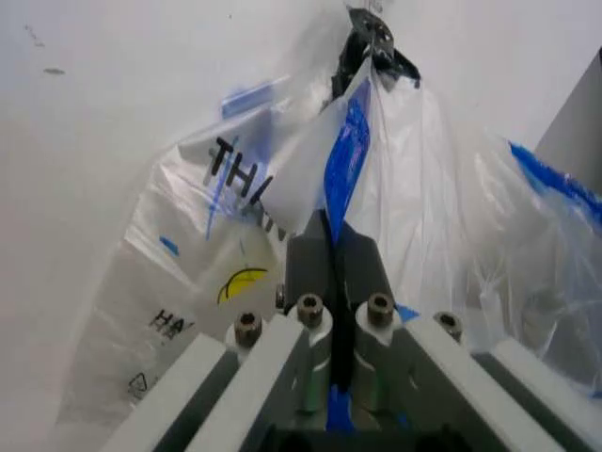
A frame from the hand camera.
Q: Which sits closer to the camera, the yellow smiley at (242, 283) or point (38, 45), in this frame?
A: point (38, 45)
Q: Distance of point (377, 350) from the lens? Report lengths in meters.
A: 0.077 m
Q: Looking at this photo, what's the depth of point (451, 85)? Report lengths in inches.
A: 17.4 in
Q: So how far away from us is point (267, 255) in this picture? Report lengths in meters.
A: 0.332 m
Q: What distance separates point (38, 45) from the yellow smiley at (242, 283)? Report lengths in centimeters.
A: 22.4 cm
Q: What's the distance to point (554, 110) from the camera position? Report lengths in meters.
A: 0.593 m
